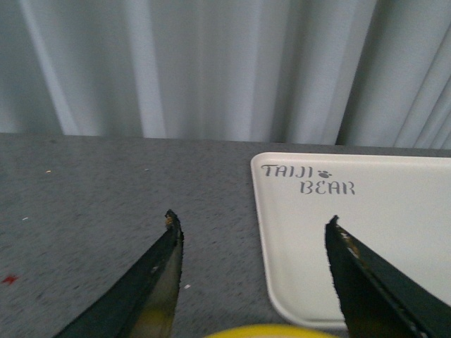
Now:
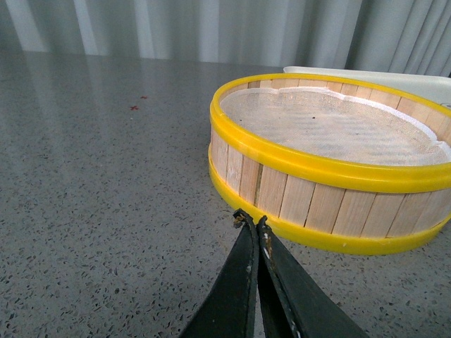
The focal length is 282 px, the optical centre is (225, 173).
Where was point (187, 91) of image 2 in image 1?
[92, 243]
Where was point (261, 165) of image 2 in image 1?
out of view
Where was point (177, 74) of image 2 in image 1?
[99, 177]
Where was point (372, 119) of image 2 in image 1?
out of view
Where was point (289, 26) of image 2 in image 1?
[259, 94]
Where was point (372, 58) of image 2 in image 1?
[373, 130]
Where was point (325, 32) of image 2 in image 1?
[310, 100]
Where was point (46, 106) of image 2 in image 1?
out of view
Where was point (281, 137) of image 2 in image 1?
out of view
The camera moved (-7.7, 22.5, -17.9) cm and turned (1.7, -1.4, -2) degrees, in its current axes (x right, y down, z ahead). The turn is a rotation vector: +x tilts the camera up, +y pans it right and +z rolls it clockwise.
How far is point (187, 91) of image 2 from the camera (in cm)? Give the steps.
Match in image 1: (92, 243)
Lens distortion: small
Corrected for the turn = (92, 243) rotated by (-1.7, 1.4, 2) degrees = (97, 247)
Disparity in y = 247 - 91 = 156 px
Pixels from centre = 247 - 173 = 74 px
Depth = (focal length · move down - pixels from centre · move ahead) / disparity = (282 · 22.5 - 74 · (-17.9)) / 156 = (6345 - (-1324.6)) / 156 = 7669.6 / 156 = 49.2 cm
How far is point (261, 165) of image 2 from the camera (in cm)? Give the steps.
Match in image 1: out of view, so can't triangulate
Depth by eye ≈ 18.4 cm
